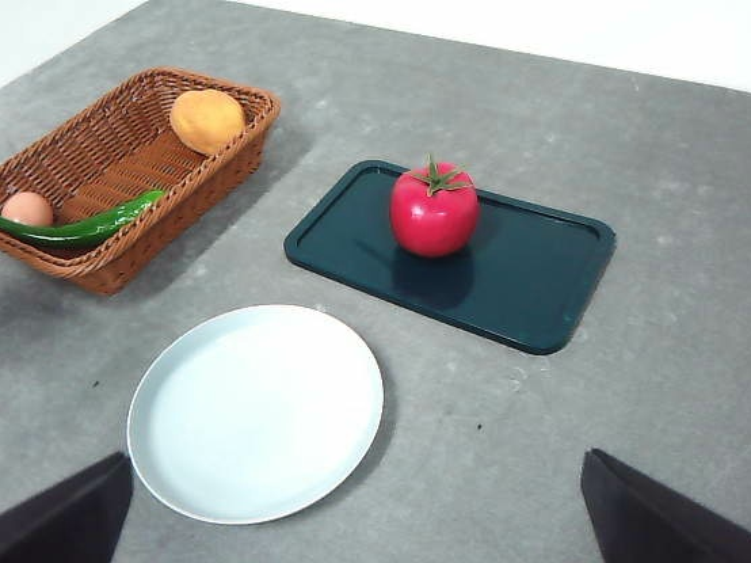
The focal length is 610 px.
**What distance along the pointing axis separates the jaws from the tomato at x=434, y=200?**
0.396 metres

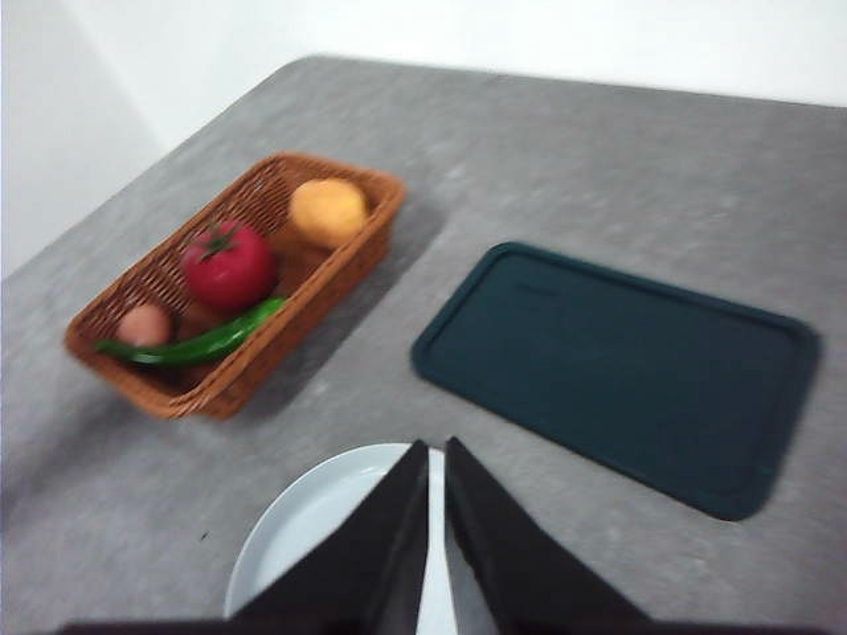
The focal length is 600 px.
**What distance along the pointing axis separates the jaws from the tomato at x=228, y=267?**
0.398 metres

